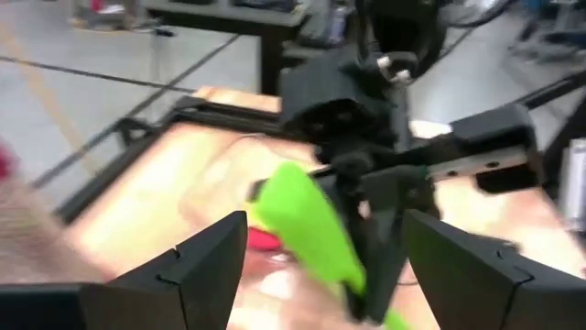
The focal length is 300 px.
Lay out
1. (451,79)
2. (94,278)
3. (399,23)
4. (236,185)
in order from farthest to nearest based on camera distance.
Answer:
(451,79) > (236,185) > (94,278) > (399,23)

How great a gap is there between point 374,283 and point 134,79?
128.52 inches

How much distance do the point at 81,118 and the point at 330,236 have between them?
111.90 inches

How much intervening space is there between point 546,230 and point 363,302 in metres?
0.479

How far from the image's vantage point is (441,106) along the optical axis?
278.2 cm

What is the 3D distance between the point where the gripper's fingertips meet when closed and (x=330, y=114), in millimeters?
77

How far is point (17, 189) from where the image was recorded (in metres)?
0.210

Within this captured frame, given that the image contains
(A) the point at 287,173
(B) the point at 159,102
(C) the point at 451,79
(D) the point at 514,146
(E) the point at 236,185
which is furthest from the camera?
(C) the point at 451,79

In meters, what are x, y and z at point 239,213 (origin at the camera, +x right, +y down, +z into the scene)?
(-0.019, 0.016, 0.103)

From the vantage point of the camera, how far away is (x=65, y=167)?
190.8cm

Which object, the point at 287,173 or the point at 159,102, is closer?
the point at 287,173

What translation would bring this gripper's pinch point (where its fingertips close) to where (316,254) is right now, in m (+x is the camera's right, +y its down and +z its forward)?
(0.000, 0.021, 0.028)

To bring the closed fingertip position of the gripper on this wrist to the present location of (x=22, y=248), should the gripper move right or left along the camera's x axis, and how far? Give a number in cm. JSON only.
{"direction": "left", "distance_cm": 21.3}

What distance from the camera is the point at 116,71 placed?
116.16 inches

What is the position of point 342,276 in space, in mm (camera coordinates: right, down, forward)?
(24, 53, 146)

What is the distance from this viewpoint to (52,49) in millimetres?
3247

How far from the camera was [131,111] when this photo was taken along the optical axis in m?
2.486

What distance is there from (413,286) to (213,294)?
355 millimetres

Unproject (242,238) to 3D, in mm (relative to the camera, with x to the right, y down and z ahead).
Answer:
(-18, 23, 98)

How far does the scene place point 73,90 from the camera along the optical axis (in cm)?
269.7

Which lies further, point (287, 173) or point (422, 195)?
point (422, 195)

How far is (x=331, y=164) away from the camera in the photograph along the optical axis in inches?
7.28

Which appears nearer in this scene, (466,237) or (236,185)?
(466,237)

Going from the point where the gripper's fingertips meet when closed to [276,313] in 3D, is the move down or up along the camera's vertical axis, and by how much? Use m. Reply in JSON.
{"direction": "down", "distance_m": 0.141}

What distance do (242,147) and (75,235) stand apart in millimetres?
294

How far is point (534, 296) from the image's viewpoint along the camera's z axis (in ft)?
0.175

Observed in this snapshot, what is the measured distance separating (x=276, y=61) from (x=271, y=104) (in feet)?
0.854
